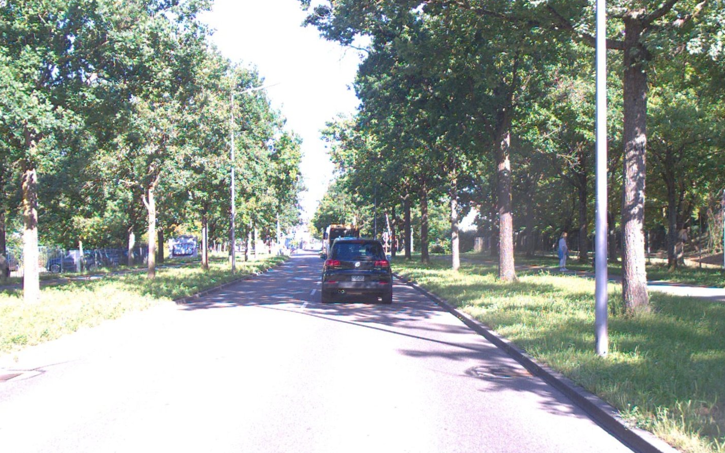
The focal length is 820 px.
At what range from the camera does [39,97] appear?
756 inches

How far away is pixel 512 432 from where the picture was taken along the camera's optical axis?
6.85 metres

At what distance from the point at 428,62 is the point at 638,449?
524 inches

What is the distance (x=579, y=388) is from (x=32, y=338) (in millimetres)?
8933

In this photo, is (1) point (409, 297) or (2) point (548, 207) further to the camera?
(2) point (548, 207)

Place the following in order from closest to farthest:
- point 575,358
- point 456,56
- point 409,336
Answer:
point 575,358
point 409,336
point 456,56

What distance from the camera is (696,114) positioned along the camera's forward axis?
2680cm

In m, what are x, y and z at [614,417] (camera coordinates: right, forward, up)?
(2.20, 7.08, -1.58)

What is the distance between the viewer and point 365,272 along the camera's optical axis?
20.1m

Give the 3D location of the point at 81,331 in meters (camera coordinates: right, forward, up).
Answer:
(-5.05, 14.98, -1.80)

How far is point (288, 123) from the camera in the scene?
54645 mm

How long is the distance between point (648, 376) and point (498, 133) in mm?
17505

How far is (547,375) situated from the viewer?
9.65m

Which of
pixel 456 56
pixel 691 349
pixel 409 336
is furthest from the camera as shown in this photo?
pixel 456 56

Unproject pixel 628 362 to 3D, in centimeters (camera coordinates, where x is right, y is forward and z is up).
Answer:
(283, 864, -138)

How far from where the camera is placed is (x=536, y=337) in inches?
459

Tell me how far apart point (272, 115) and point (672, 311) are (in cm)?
4204

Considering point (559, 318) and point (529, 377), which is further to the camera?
point (559, 318)

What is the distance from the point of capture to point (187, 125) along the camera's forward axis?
113ft

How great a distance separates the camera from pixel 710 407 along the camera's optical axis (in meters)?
7.16

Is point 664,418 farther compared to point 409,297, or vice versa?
point 409,297

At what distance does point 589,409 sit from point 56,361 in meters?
7.57

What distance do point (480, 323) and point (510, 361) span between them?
427 cm
